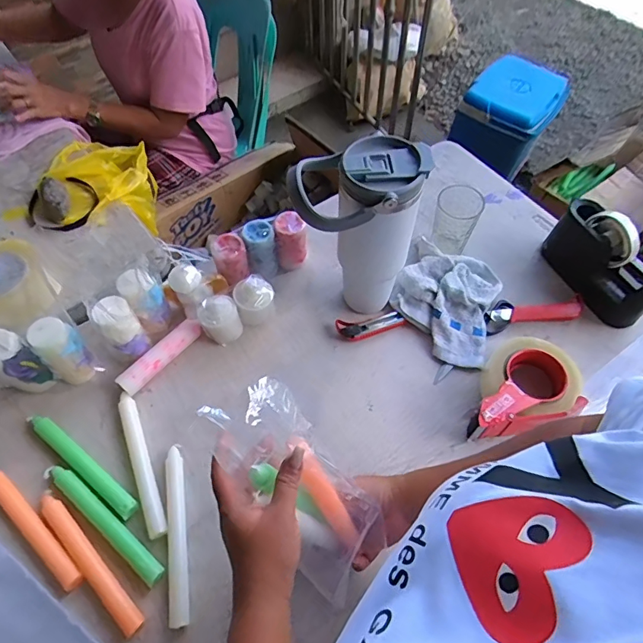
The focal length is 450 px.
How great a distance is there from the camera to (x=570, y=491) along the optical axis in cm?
23.4

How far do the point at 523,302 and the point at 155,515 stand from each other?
2.128 ft

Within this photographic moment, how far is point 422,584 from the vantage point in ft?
0.810

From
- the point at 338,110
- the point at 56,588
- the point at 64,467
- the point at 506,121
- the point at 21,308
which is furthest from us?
the point at 338,110

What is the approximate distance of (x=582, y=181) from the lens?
1.464 metres

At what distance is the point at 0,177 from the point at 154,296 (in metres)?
0.524

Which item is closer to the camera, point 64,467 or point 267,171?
point 64,467

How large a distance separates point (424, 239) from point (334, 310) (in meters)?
0.205

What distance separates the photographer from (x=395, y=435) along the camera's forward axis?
0.623m

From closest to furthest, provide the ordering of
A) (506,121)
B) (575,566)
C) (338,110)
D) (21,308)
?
(575,566) < (21,308) < (506,121) < (338,110)

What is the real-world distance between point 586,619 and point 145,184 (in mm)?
957

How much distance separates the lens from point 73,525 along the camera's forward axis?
56.0cm

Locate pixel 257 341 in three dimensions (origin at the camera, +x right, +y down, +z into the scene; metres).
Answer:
(-0.100, 0.032, 0.700)

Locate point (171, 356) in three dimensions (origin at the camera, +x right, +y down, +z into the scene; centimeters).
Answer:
(-22.4, 5.2, 67.2)

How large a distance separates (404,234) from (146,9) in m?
0.737

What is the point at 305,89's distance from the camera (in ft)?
7.065

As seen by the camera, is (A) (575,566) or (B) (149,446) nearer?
(A) (575,566)

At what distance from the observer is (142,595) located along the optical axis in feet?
1.716

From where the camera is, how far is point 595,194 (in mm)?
1382

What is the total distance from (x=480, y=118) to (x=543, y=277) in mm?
1075

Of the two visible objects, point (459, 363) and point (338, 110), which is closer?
point (459, 363)

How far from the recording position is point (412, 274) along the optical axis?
2.376ft

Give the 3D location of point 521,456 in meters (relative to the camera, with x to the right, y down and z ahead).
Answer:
(0.122, 0.082, 0.274)
